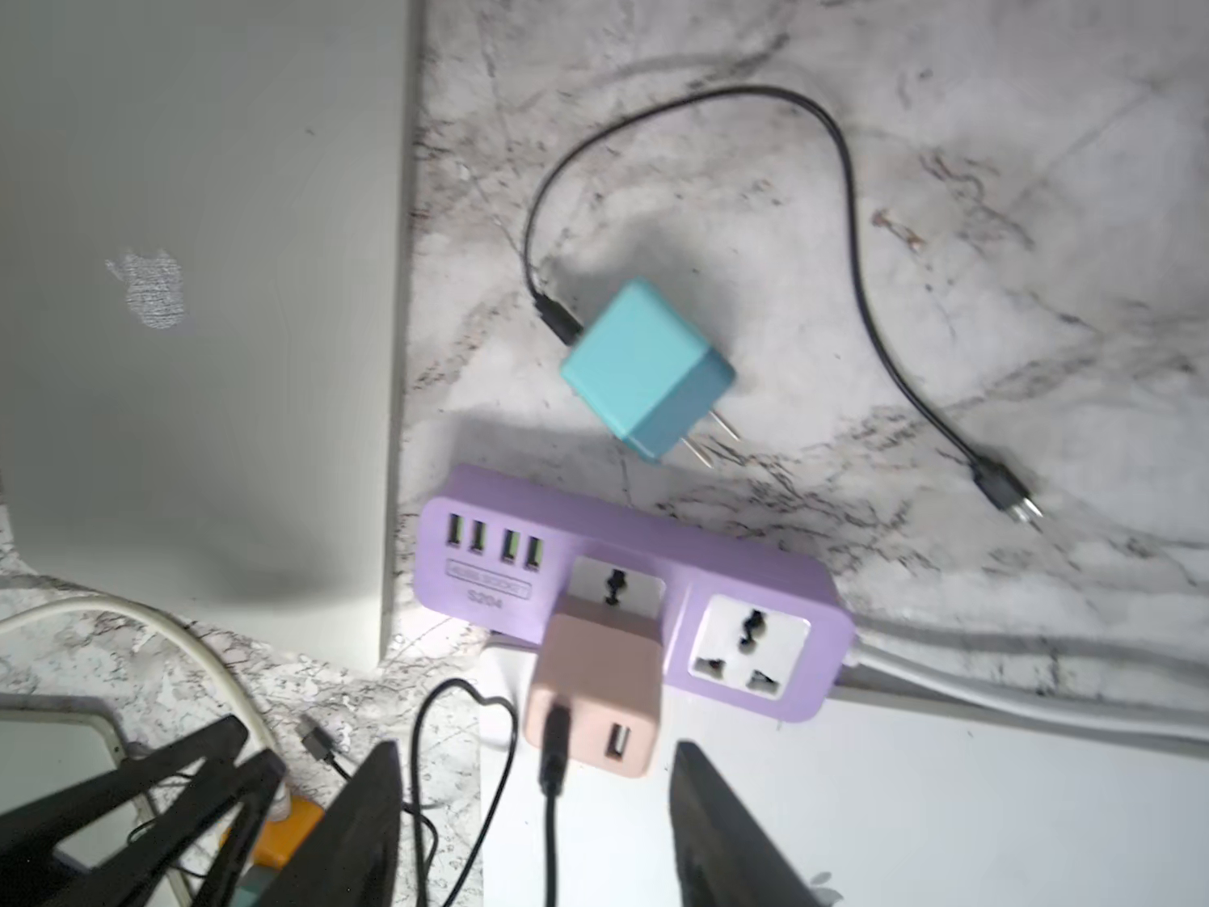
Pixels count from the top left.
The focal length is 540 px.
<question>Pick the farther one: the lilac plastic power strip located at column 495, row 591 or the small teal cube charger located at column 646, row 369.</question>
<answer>the lilac plastic power strip</answer>
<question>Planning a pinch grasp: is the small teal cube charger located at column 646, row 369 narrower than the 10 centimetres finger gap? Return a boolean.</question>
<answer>true</answer>
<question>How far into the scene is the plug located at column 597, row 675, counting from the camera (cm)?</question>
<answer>~17.2 centimetres</answer>
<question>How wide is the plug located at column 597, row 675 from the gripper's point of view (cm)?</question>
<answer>~3.9 centimetres</answer>
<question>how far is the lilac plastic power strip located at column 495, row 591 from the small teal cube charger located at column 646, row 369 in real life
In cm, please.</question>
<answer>~9.7 centimetres</answer>
